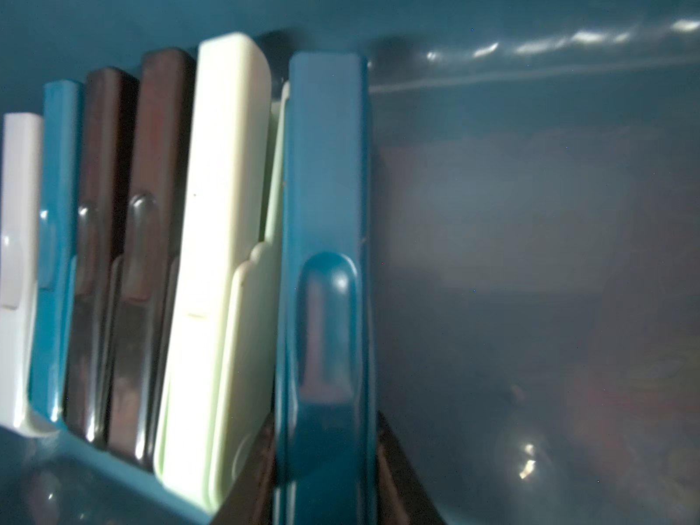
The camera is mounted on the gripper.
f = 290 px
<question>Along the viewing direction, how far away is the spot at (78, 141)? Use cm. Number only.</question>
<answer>11.5</answer>
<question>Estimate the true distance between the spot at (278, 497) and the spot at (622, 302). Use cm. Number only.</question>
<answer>11.1</answer>
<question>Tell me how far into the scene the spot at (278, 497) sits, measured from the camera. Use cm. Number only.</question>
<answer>7.1</answer>
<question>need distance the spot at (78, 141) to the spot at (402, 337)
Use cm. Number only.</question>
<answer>15.4</answer>
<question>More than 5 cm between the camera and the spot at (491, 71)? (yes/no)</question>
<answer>Yes</answer>
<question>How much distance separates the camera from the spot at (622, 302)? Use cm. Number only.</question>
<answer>9.7</answer>
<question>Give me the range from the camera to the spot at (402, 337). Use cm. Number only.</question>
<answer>11.2</answer>
